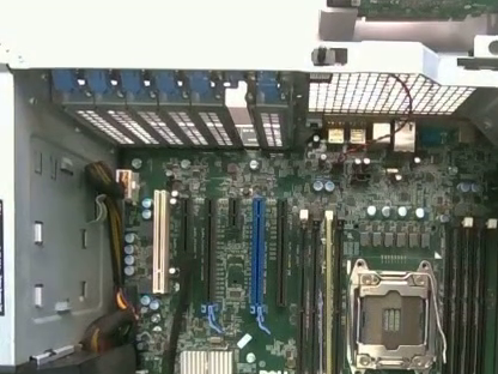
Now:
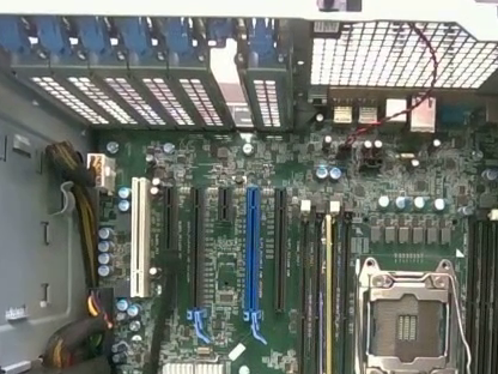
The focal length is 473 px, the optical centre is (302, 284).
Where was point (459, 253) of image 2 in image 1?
[437, 255]
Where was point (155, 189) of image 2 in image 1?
[173, 200]
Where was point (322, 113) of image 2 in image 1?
[318, 134]
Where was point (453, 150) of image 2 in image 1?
[431, 166]
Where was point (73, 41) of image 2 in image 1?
[114, 82]
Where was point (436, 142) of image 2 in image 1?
[416, 159]
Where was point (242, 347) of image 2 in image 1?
[249, 336]
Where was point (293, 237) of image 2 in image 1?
[293, 242]
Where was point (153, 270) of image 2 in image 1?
[172, 270]
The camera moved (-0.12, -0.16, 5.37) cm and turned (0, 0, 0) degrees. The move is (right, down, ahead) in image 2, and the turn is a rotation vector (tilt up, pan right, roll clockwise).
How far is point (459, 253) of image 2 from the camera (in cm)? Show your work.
Same point in image 1: (437, 255)
Lens distortion: small
Without the rotation = (437, 255) rotated by (0, 0, 0) degrees = (437, 255)
Disparity in x = 437 - 459 = -22 px
Pixels from centre = 437 - 302 = 135 px
Depth = (focal length * move right - pixels from centre * move ahead) / disparity = (473 * (-0.12) - 135 * 5.37) / (-22) = (-56.76 - 724.95) / (-22) = -781.71 / (-22) = 35.5 cm
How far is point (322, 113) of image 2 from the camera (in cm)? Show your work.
Same point in image 1: (318, 134)
Lens distortion: small
Without the rotation = (318, 134) rotated by (0, 0, 0) degrees = (318, 134)
Disparity in y = 134 - 113 = 21 px
Pixels from centre = 134 - 284 = -150 px
Depth = (focal length * move down - pixels from centre * move ahead) / disparity = (473 * (-0.16) - (-150) * 5.37) / 21 = (-75.68 - (-805.5)) / 21 = 729.82 / 21 = 34.8 cm
